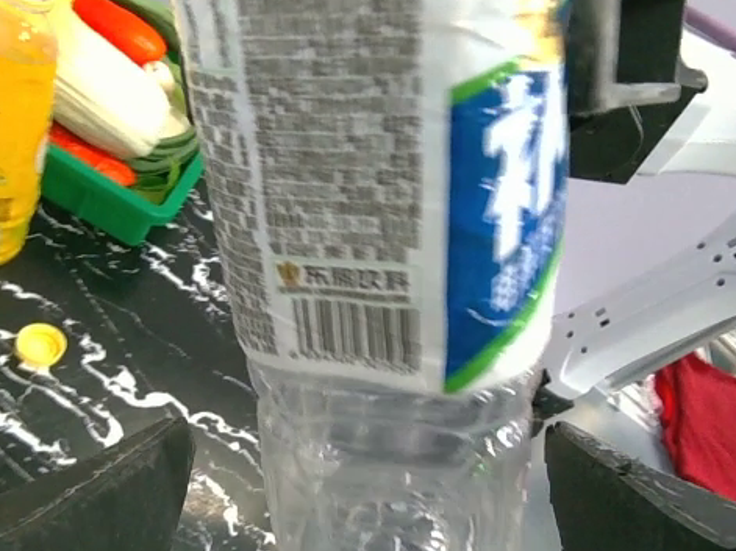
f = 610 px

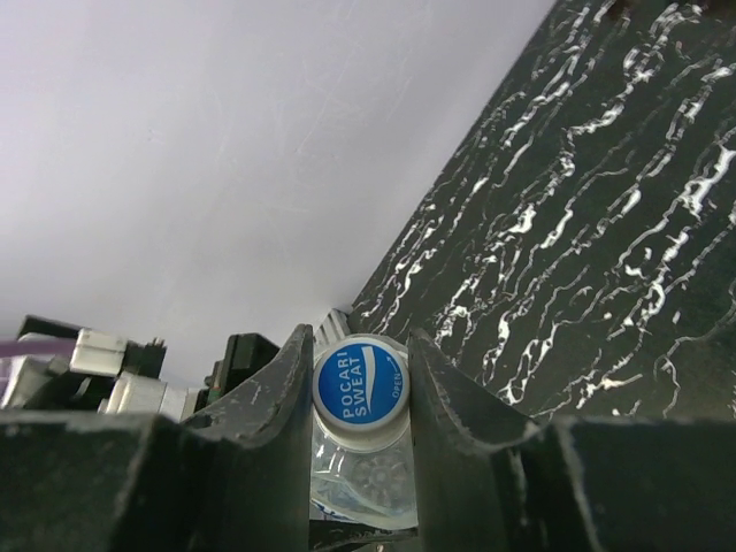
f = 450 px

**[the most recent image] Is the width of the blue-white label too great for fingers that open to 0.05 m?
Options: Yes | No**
No

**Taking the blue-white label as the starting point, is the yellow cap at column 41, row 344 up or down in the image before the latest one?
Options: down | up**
down

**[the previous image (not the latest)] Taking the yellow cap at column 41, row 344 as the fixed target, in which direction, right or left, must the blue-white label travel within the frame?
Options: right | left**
left

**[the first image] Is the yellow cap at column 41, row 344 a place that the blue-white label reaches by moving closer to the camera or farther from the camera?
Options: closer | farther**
farther

